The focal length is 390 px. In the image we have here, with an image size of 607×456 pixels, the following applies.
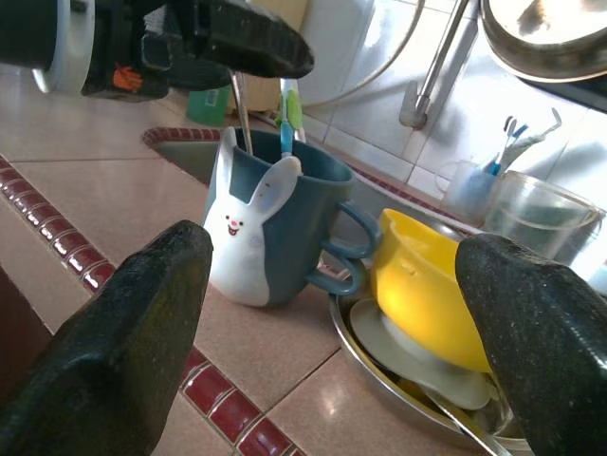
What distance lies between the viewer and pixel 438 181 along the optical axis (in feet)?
2.164

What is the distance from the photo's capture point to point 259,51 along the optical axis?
0.501 ft

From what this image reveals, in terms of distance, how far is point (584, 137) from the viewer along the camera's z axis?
0.538 meters

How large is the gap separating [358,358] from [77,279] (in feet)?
0.561

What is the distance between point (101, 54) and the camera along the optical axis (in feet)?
0.479

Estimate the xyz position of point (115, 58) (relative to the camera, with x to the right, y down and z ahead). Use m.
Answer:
(-0.073, -0.064, 0.148)

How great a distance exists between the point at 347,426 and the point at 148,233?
0.616 feet

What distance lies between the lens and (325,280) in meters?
0.231

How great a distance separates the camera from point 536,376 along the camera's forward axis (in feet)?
0.232

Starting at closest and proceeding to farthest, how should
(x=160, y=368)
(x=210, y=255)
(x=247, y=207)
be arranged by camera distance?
(x=160, y=368)
(x=210, y=255)
(x=247, y=207)

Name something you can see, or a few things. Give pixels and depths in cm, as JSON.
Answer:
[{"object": "green toothbrush", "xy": [286, 114], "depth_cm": 25.6}]

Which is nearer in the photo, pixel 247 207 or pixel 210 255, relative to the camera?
pixel 210 255

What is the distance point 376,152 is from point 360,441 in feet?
1.948

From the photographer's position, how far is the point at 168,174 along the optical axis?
0.385 metres

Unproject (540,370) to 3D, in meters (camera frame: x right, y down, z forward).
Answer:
(0.043, 0.027, 0.069)

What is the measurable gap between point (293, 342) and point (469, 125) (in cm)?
53.1

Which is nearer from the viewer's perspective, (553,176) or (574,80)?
(574,80)

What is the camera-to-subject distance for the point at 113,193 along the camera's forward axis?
31.5cm
